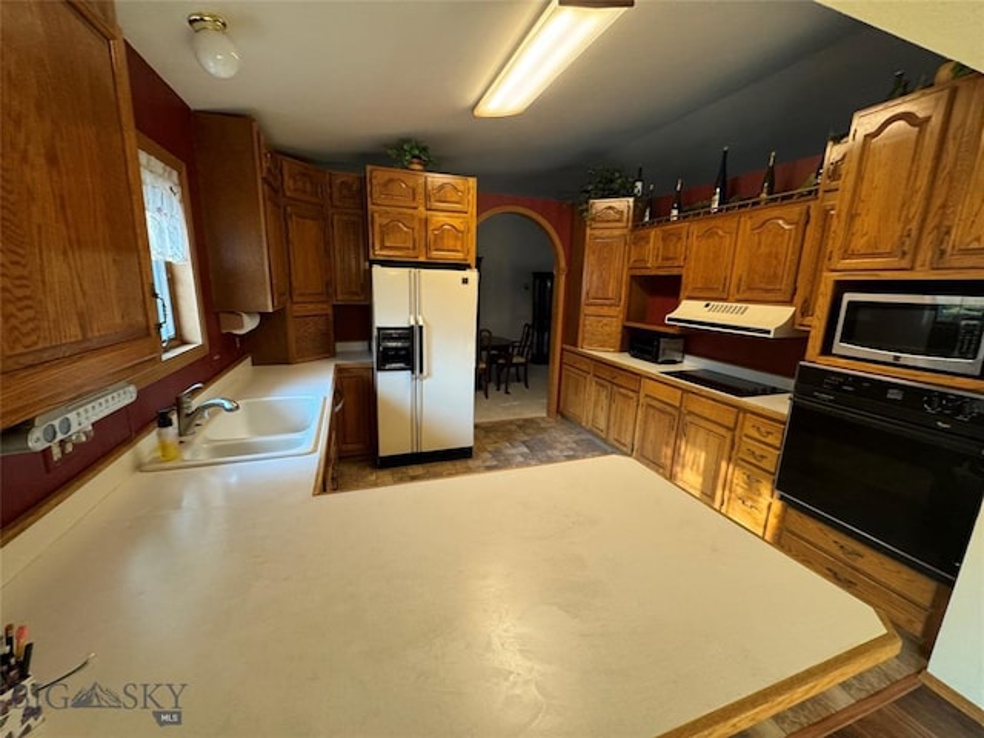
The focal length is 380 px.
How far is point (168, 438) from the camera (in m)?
1.374
